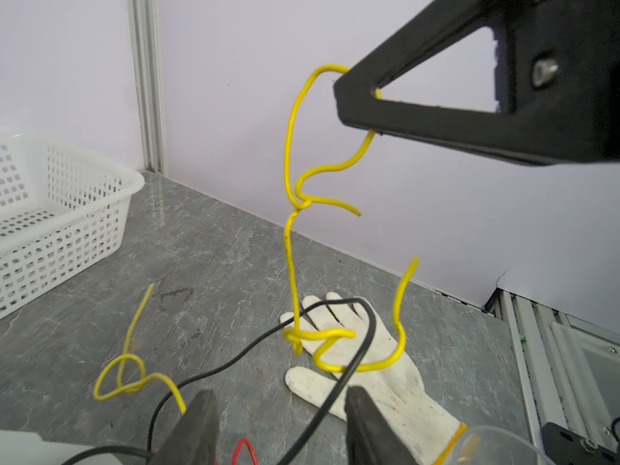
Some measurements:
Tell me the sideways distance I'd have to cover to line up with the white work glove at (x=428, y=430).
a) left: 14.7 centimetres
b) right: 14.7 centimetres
b

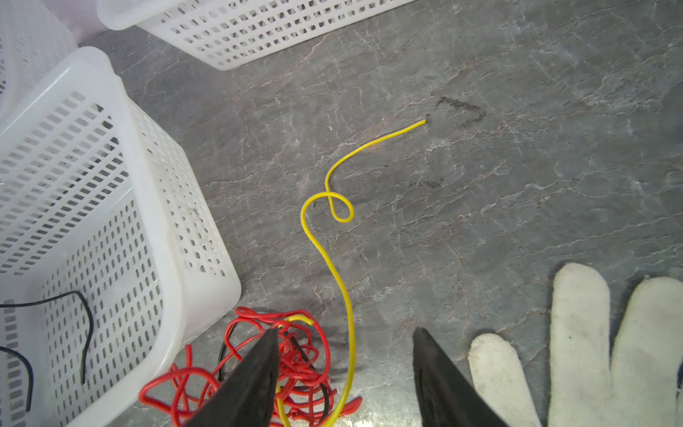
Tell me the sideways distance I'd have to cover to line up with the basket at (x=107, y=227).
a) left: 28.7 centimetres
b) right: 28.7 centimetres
a

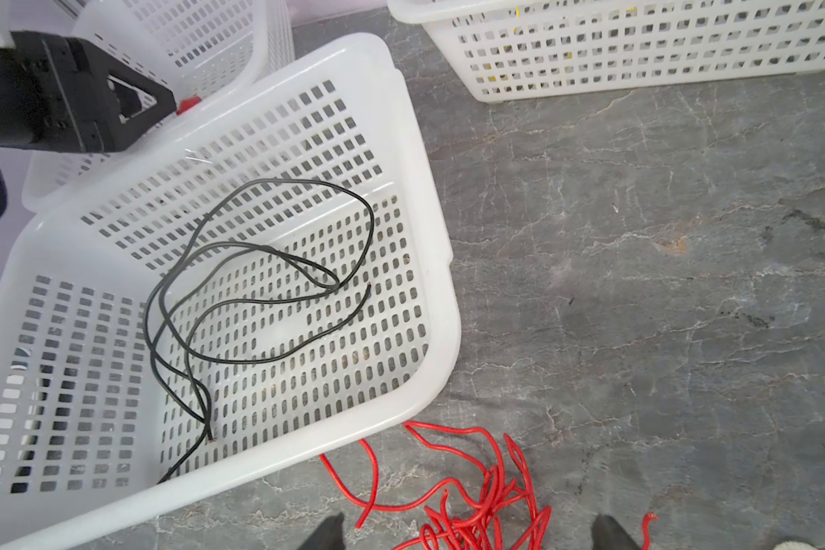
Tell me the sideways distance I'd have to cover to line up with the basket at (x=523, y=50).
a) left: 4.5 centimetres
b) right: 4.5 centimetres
b

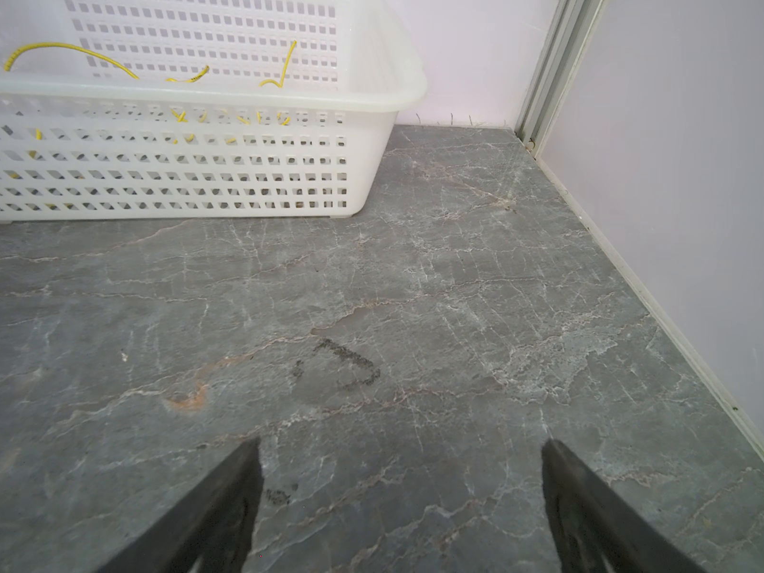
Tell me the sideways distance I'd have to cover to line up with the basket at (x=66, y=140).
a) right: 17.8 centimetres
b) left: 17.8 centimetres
b

